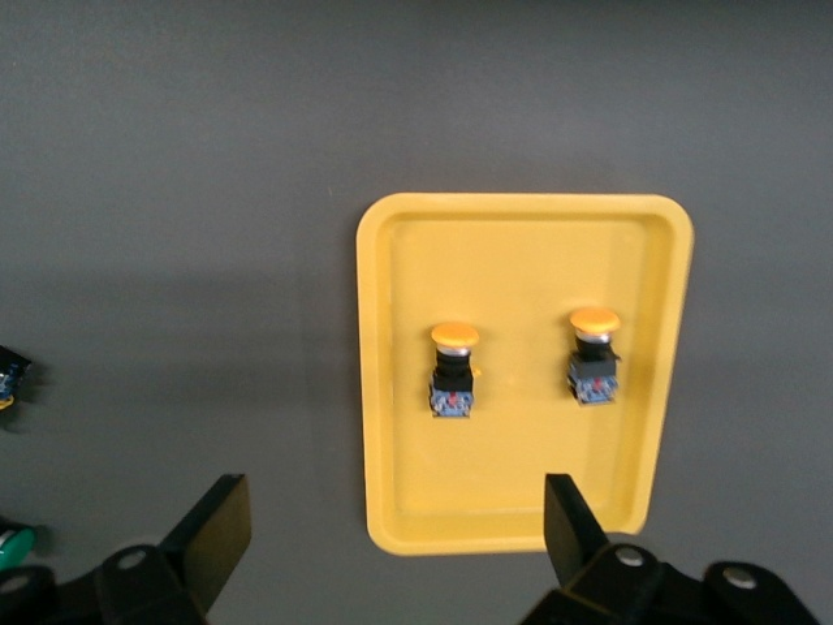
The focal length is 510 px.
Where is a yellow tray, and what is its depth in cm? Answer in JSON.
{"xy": [504, 266], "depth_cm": 42.7}
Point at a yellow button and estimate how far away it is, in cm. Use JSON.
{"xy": [588, 319], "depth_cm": 42.2}
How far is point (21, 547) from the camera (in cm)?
46.4
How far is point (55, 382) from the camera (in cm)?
43.9
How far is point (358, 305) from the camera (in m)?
0.399
